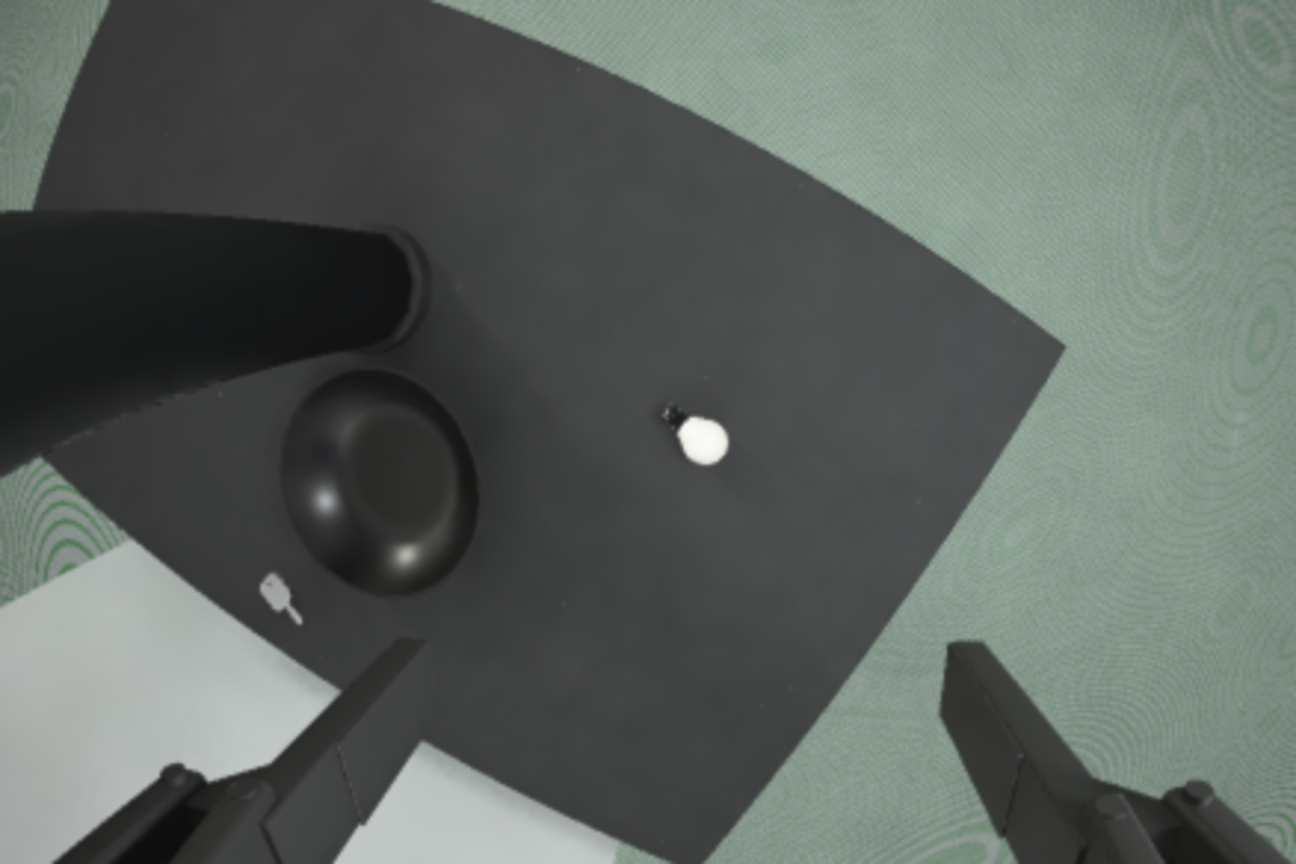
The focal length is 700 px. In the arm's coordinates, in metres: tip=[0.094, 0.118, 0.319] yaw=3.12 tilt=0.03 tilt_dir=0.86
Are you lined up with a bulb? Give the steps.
Bulb: at (699, 436)
Spot straight below the gripper: (727, 420)
Gap right in the image ≈ -0.017 m
Gap up in the image ≈ -0.005 m
Image right, in the arm's axes = (cos(yaw), sin(yaw)) = (cos(3.12), sin(3.12)) = (-1.000, 0.022)
Image up, in the arm's axes = (-sin(yaw), cos(yaw)) = (-0.022, -1.000)
Move = gap right * image right + gap up * image up = -0.017 * (-1.000, 0.022) + (-0.005) * (-0.022, -1.000) = (0.017, 0.005) m
Target = tip + move = (0.094, 0.118) + (0.017, 0.005) = (0.111, 0.123) m
Length of the move = sqrt(0.017^2 + 0.005^2) = 0.018 m
Lined up (within 0.02 m)? 0.018 < 0.02, so yes
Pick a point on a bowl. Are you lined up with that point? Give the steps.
Bowl: at (383, 480)
Spot straight below the gripper: (727, 420)
Gap right in the image ≈ -0.247 m
Gap up in the image ≈ -0.036 m
Image right, in the arm's axes = (cos(yaw), sin(yaw)) = (cos(3.12), sin(3.12)) = (-1.000, 0.022)
Image up, in the arm's axes = (-sin(yaw), cos(yaw)) = (-0.022, -1.000)
Move = gap right * image right + gap up * image up = -0.247 * (-1.000, 0.022) + (-0.036) * (-0.022, -1.000) = (0.248, 0.031) m
Target = tip + move = (0.094, 0.118) + (0.248, 0.031) = (0.342, 0.149) m
Length of the move = sqrt(0.248^2 + 0.031^2) = 0.250 m
Lined up (within 0.02 m)? 0.250 >= 0.02, so no
